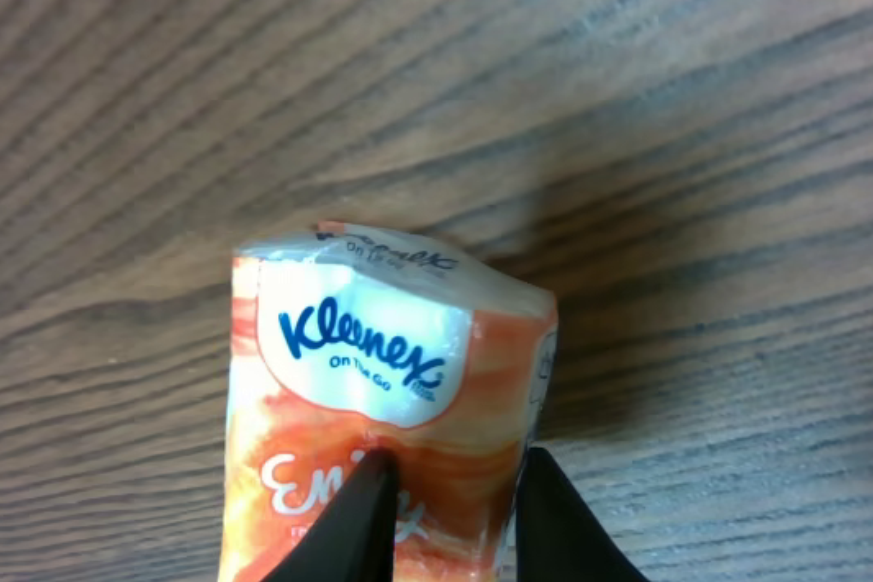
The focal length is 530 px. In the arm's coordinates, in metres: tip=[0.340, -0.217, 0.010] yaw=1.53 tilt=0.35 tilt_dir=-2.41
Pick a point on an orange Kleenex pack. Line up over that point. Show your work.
Orange Kleenex pack: at (395, 338)
Where the gripper would land: (444, 480)
Gap right in the image: about -0.005 m
Gap up in the image: about 0.029 m
Image right, in the arm's axes = (cos(yaw), sin(yaw)) = (cos(1.53), sin(1.53)) = (0.041, 0.999)
Image up, in the arm's axes = (-sin(yaw), cos(yaw)) = (-0.999, 0.041)
Move = gap right * image right + gap up * image up = -0.005 * (0.041, 0.999) + 0.029 * (-0.999, 0.041) = (-0.029, -0.004) m
Target = tip + move = (0.340, -0.217) + (-0.029, -0.004) = (0.311, -0.221) m
Length of the move = sqrt((-0.029)^2 + (-0.004)^2) = 0.029 m
Lined up before the move (within 0.02 m)? 0.029 >= 0.02, so no
